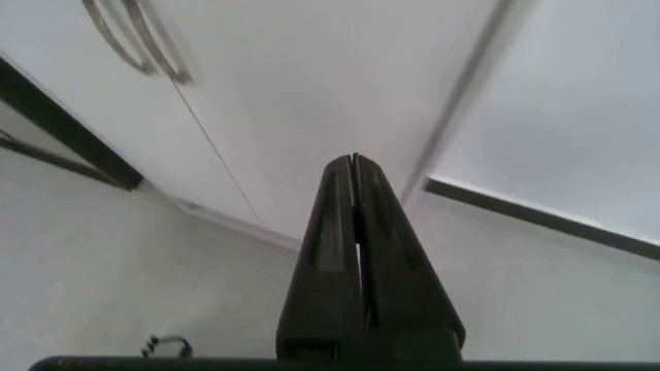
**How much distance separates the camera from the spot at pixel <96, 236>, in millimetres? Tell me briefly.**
Somewhere near 968 millimetres.

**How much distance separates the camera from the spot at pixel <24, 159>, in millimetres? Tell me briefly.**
Somewhere near 1090 millimetres.

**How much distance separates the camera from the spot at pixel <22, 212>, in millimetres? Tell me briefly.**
Somewhere near 1015 millimetres.

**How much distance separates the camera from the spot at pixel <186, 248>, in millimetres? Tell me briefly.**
Somewhere near 936 millimetres.

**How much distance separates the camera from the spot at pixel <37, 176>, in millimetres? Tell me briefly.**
Somewhere near 1062 millimetres.

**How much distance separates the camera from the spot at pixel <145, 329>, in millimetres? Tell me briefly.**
Somewhere near 865 millimetres.

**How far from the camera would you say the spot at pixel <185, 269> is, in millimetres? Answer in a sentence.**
I'd estimate 913 millimetres.

